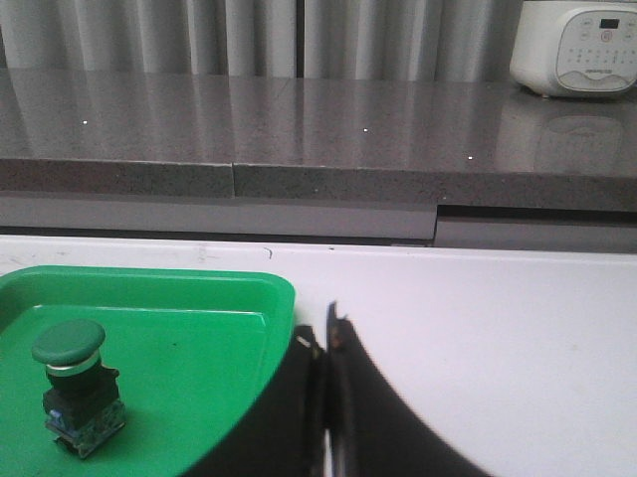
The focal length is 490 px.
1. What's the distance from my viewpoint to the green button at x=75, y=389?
28.4cm
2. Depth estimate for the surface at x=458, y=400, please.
34.5cm
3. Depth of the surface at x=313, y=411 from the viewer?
7.7cm
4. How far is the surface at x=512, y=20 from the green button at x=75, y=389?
110.6cm
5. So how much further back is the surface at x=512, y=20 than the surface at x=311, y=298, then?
61.0cm
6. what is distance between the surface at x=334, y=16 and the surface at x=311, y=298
78.8cm
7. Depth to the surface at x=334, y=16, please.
105.2cm
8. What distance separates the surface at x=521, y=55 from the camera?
92.2cm
